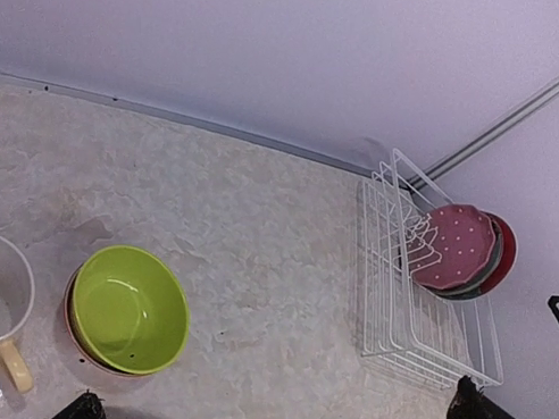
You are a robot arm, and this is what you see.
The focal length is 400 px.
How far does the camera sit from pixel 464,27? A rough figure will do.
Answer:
About 58 cm
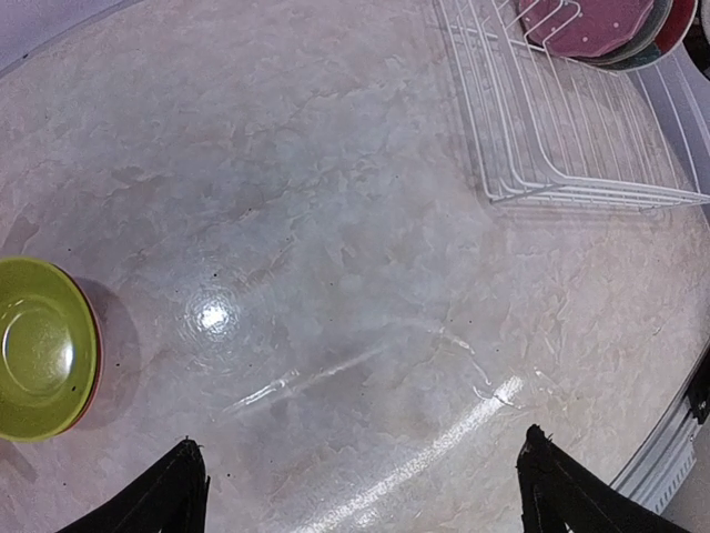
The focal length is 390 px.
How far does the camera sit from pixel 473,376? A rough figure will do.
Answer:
About 31 cm
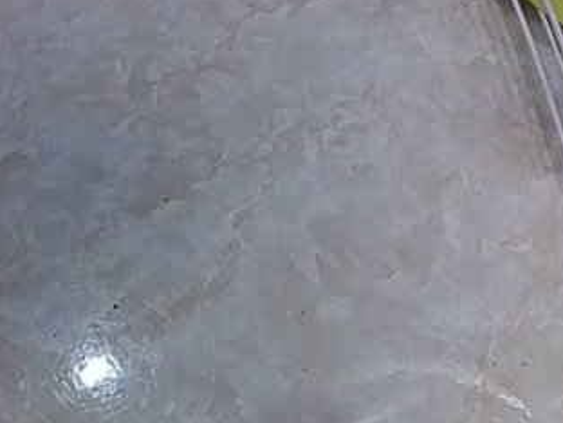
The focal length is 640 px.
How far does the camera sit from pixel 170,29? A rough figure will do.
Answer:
About 33 cm
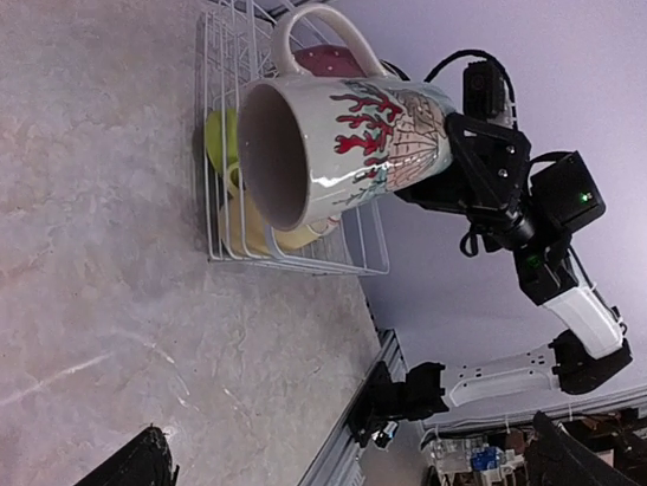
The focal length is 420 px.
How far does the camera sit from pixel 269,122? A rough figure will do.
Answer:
About 26 cm
